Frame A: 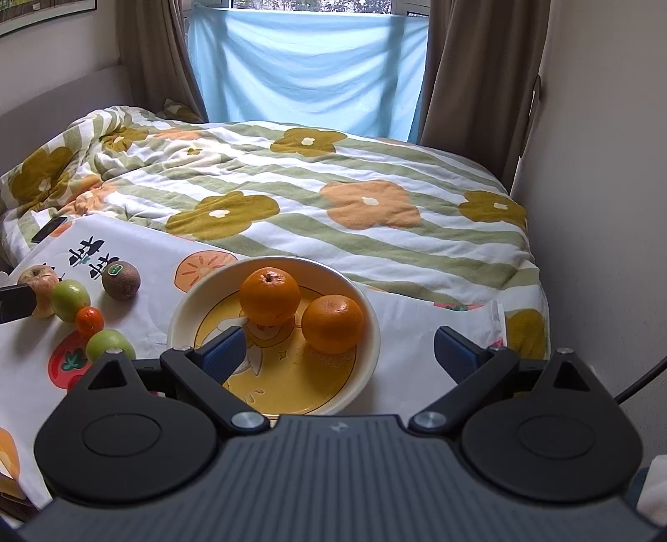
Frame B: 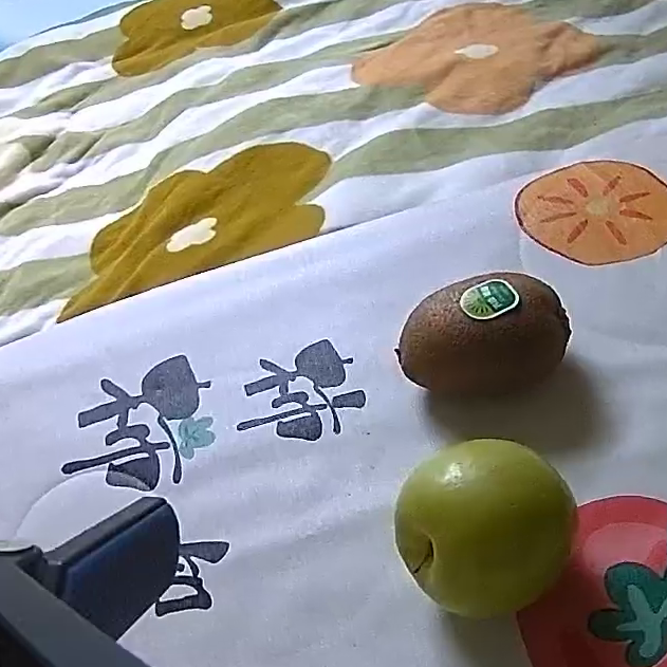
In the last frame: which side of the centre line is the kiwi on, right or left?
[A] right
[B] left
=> [A] right
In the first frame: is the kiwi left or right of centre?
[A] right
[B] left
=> [B] left
